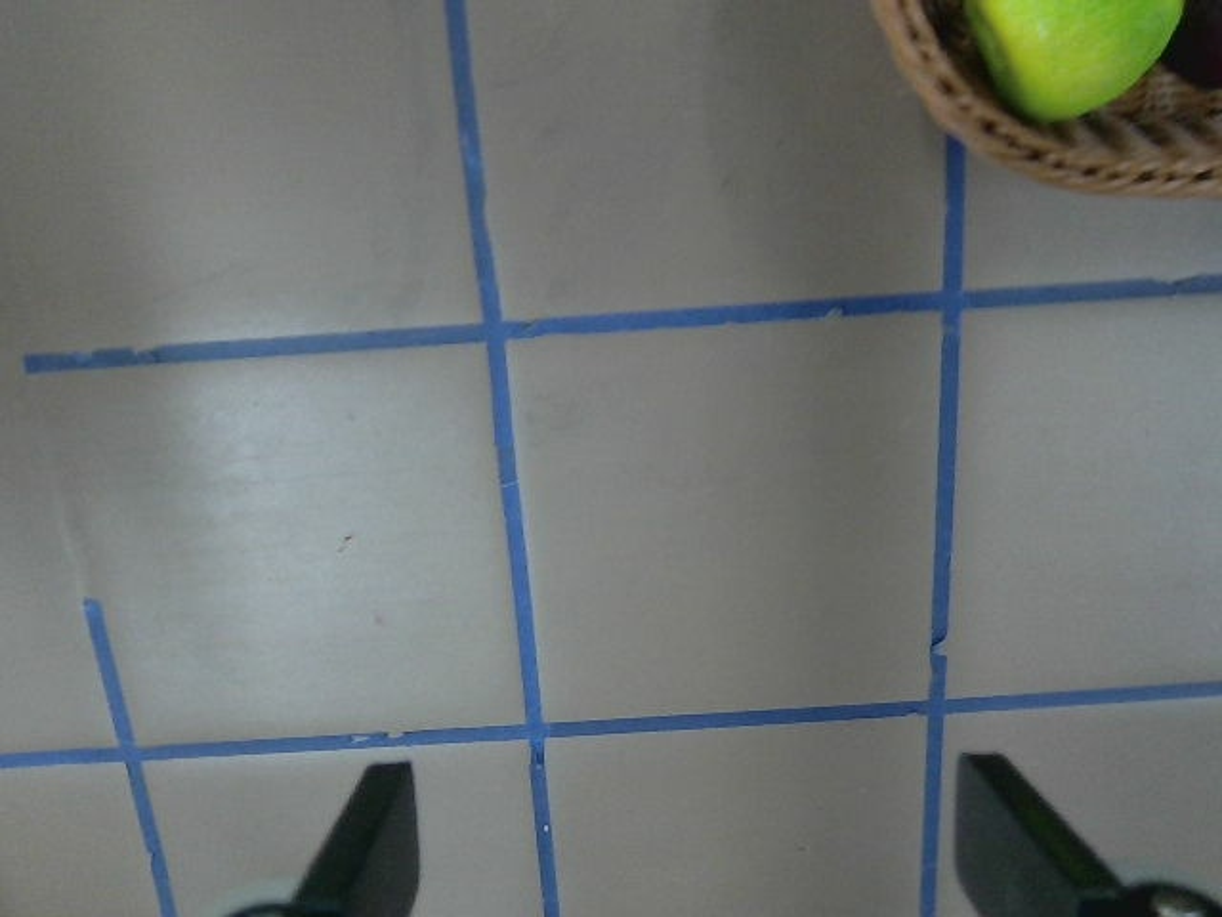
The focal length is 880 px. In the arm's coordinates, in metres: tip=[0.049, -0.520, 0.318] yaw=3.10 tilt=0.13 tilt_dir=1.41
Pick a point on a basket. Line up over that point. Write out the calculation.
Basket: at (1152, 144)
Spot straight below the gripper: (647, 435)
Error right in the image ≈ 0.229 m
Error up in the image ≈ 0.140 m
Image right, in the arm's axes = (cos(yaw), sin(yaw)) = (cos(3.10), sin(3.10)) = (-0.999, 0.042)
Image up, in the arm's axes = (-sin(yaw), cos(yaw)) = (-0.042, -0.999)
Move = error right * image right + error up * image up = 0.229 * (-0.999, 0.042) + 0.140 * (-0.042, -0.999) = (-0.235, -0.130) m
Goal = tip + move = (0.049, -0.520) + (-0.235, -0.130) = (-0.186, -0.650) m
Length of the move = sqrt((-0.235)^2 + (-0.130)^2) = 0.269 m
Already lined up (within 0.02 m)? 0.269 >= 0.02, so no
